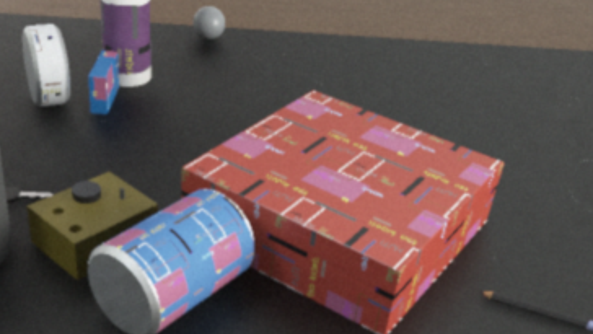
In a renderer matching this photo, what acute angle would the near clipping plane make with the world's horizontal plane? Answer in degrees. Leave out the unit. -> 59
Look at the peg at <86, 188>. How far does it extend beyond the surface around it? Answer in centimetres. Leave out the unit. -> 0.7
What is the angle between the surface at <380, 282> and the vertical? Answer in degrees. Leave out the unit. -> 0
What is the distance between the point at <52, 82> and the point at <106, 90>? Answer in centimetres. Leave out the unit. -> 5.7
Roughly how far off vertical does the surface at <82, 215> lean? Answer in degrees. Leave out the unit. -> 90
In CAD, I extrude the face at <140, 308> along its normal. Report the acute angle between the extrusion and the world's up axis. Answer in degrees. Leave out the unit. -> 90
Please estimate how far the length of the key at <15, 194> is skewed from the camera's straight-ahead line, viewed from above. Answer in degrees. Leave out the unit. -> 74
